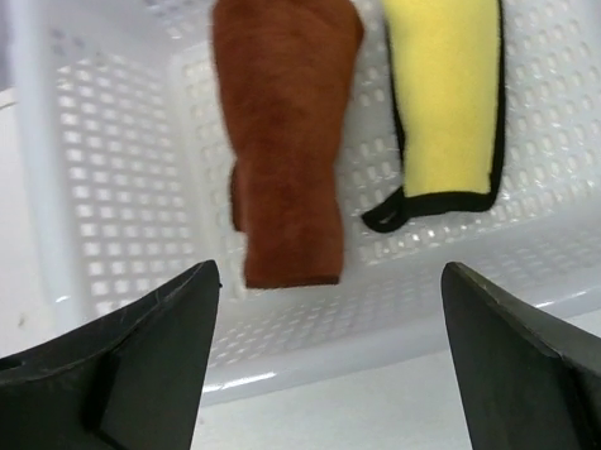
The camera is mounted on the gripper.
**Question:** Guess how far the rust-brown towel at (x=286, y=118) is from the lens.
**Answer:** about 26.2 cm

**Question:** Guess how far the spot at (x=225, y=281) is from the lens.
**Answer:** about 32.9 cm

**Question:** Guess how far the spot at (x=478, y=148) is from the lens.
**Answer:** about 25.5 cm

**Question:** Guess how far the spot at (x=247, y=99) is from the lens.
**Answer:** about 26.7 cm

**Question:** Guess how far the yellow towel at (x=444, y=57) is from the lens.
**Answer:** about 25.6 cm

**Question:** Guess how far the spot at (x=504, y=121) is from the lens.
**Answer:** about 27.6 cm

